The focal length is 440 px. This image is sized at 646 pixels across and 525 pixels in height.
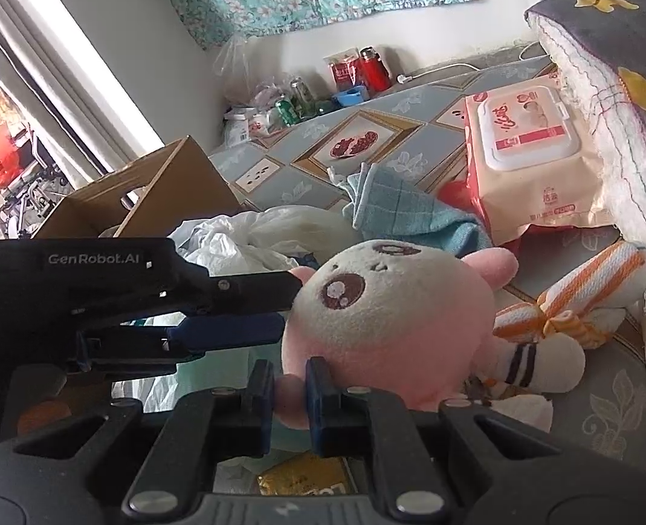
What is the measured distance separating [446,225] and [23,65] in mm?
1846

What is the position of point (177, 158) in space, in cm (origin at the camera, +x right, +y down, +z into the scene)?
(-16.0, -11.5, 47.6)

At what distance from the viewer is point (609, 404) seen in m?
0.21

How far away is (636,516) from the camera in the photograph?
46 millimetres

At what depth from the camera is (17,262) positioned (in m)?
0.13

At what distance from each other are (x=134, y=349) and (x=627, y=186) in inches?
12.18

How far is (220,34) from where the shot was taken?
187.6cm

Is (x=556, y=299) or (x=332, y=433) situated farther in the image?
(x=556, y=299)

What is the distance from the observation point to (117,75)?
4.980 ft

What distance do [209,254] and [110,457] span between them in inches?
9.60

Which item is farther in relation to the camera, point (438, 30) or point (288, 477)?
point (438, 30)

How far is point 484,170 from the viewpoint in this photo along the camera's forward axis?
329 millimetres

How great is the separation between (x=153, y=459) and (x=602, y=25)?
519 millimetres

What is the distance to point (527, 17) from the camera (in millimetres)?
486

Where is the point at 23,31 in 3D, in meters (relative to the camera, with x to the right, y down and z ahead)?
(-1.160, -0.921, 1.331)

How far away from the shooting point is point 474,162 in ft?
1.13

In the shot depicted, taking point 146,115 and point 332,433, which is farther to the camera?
point 146,115

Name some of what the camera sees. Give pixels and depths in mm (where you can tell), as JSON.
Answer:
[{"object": "floor", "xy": [377, 138], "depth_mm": 536}, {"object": "cardboard box", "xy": [136, 198]}]
